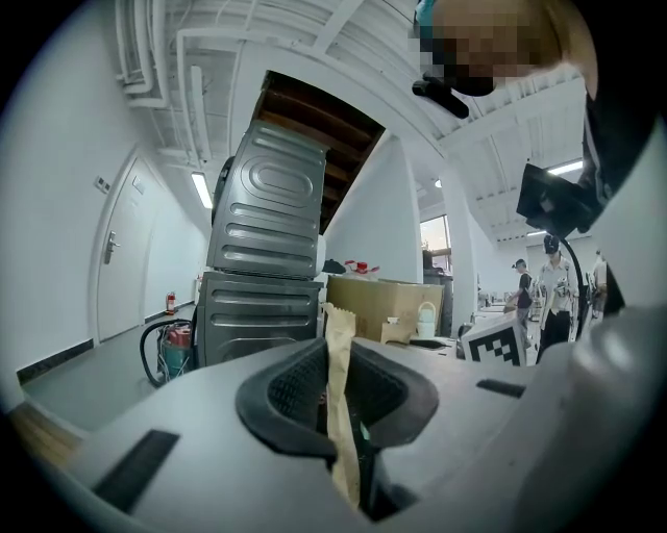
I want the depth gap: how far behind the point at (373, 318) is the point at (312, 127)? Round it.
approx. 58 centimeters

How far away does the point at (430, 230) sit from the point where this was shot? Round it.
approx. 474 centimeters

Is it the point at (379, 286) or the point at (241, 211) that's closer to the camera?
the point at (241, 211)

